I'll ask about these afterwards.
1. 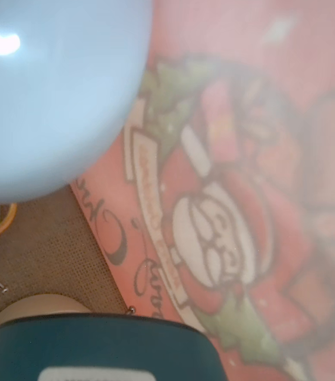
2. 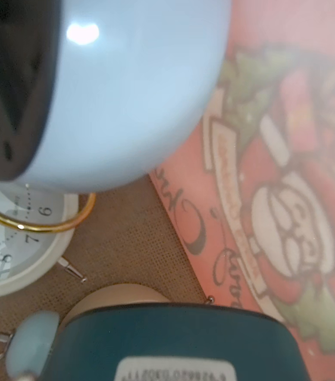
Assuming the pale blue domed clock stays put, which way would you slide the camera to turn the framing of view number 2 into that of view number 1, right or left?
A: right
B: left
A: right
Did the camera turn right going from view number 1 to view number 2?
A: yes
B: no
B: no
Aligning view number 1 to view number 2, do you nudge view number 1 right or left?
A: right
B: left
A: right
